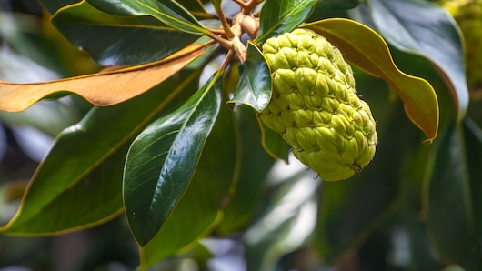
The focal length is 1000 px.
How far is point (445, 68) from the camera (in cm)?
65.8
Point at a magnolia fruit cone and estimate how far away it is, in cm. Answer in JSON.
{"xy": [318, 105], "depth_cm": 56.4}
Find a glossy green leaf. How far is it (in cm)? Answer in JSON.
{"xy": [88, 165], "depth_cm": 67.0}
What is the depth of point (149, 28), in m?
0.63
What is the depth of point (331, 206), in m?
0.88
